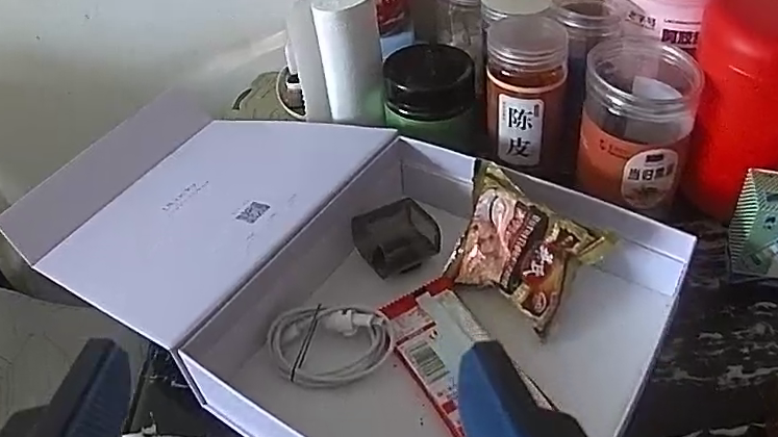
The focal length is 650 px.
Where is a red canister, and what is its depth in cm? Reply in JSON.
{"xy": [757, 112], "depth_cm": 35.2}
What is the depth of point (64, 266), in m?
0.49
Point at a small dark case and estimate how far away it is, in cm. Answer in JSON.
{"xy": [396, 229], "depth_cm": 43.6}
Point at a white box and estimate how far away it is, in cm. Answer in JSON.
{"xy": [601, 356], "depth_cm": 35.8}
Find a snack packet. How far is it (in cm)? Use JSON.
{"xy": [523, 253], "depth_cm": 37.3}
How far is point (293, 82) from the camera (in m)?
0.62
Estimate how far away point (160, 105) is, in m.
0.64
